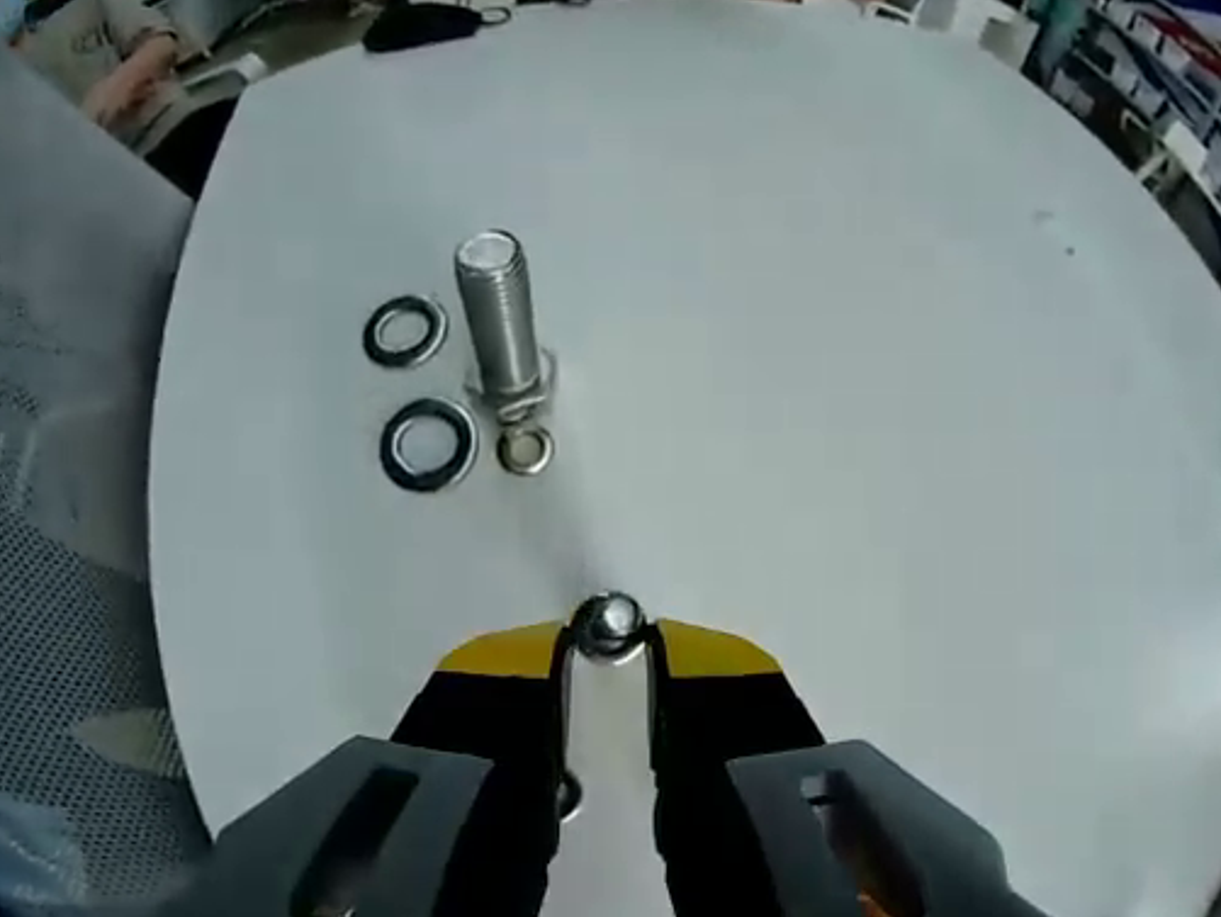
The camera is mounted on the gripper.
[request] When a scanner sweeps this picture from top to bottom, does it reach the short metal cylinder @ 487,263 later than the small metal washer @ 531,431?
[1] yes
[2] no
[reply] 2
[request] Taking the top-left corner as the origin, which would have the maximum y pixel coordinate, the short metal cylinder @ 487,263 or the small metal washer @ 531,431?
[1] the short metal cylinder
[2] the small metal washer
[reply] 2
